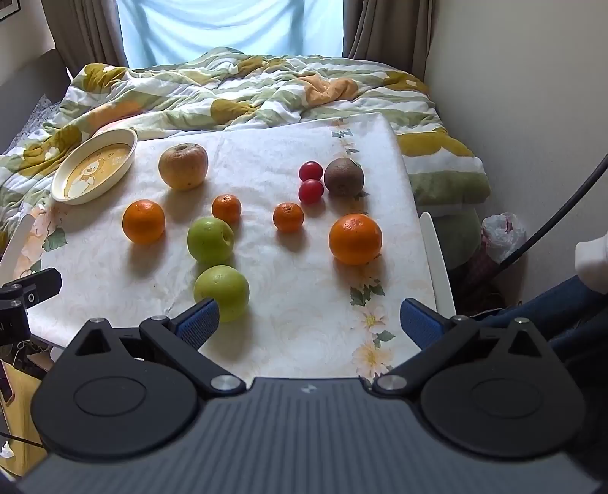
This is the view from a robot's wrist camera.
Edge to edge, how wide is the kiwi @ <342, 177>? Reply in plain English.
About 5.0 cm across.
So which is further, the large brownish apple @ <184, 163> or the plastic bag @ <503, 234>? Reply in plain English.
The plastic bag, by depth.
